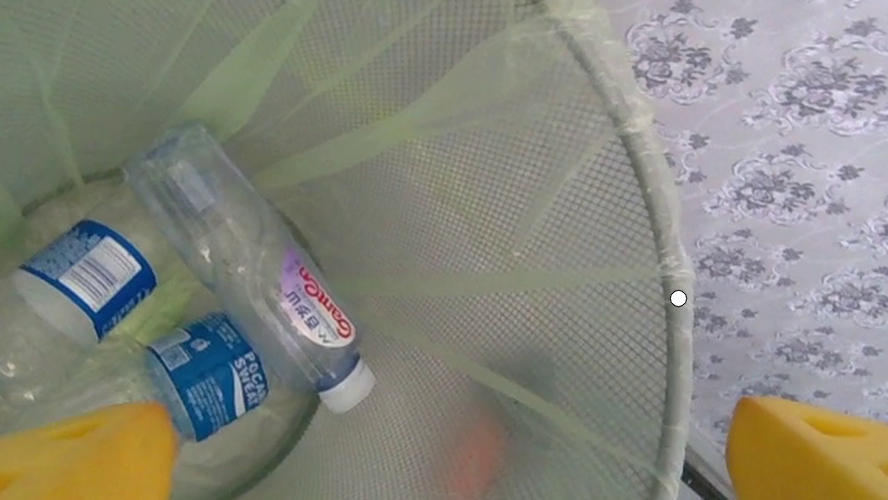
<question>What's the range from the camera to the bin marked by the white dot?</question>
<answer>Roughly 222 mm</answer>
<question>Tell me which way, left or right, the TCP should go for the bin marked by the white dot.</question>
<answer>Right</answer>
